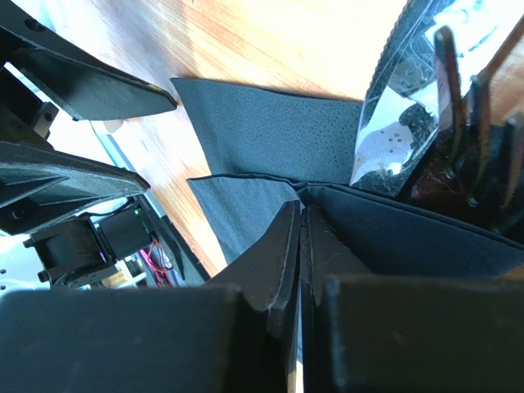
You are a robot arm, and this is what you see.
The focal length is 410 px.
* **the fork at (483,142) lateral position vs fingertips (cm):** 3.5 to the right
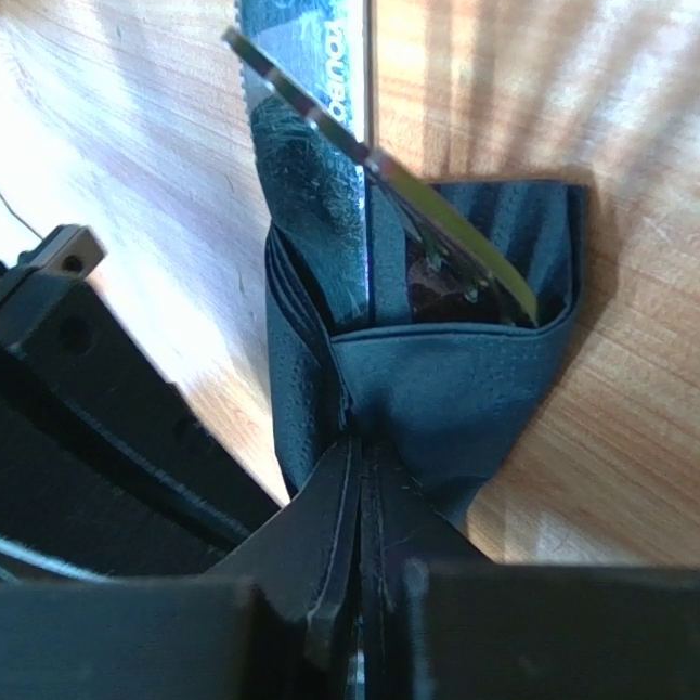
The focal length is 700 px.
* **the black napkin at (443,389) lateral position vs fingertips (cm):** 1.3 to the right
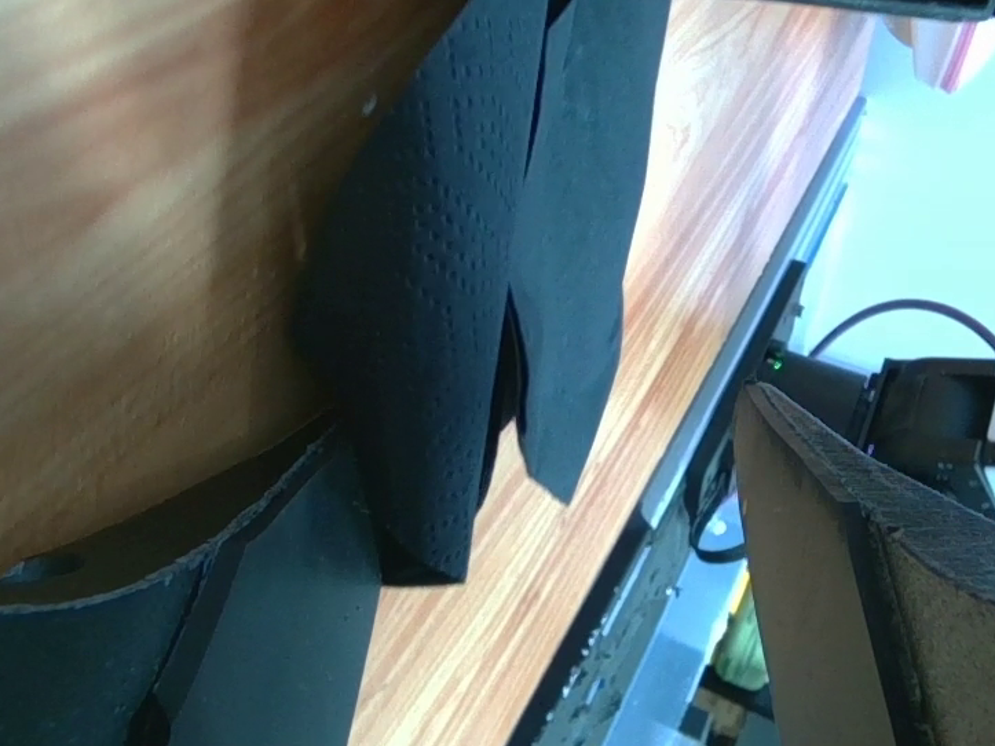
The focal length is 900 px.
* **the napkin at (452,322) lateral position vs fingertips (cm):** 1.5 to the left
